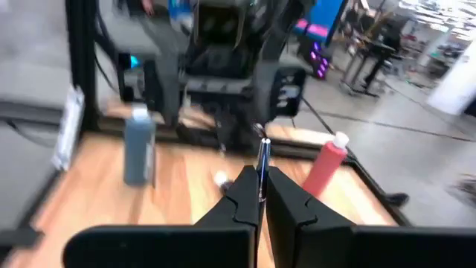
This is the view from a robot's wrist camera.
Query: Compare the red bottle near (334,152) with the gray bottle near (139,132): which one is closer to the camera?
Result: The gray bottle
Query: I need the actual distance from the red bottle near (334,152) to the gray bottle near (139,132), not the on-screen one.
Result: 0.38m
